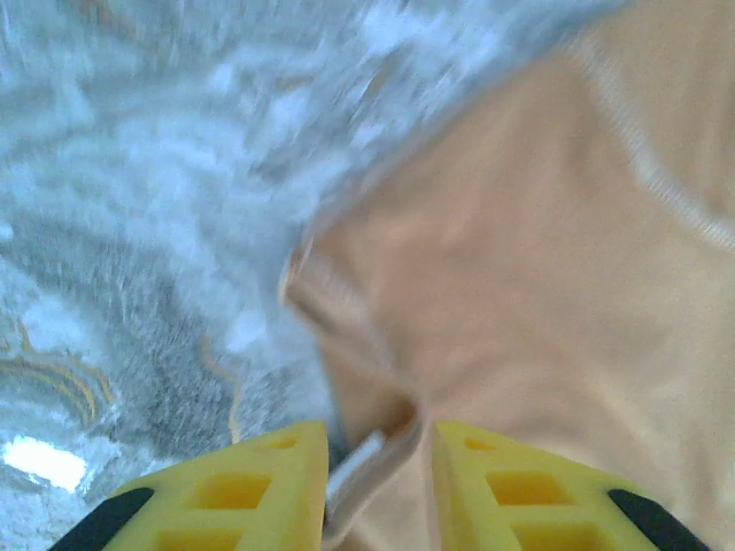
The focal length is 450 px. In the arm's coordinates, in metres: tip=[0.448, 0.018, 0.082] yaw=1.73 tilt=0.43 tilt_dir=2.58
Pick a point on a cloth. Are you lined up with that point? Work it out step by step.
Cloth: pixel (524, 278)
Spot straight below the gripper: (324, 356)
Offset right in the picture ≈ 0.076 m
Offset up in the picture ≈ 0.023 m
Picture right, in the arm's axes = (cos(yaw), sin(yaw)) = (cos(1.73), sin(1.73)) = (-0.159, 0.987)
Picture up, in the arm's axes = (-sin(yaw), cos(yaw)) = (-0.987, -0.159)
Move = offset right × picture right + offset up × picture up = 0.076 × (-0.159, 0.987) + 0.023 × (-0.987, -0.159) = (-0.035, 0.071) m
Goal = tip + move = (0.448, 0.018) + (-0.035, 0.071) = (0.413, 0.089) m
Length of the move = √((-0.035)² + 0.071²) = 0.079 m
Lined up (within 0.02 m)? 0.079 ≥ 0.02, so no
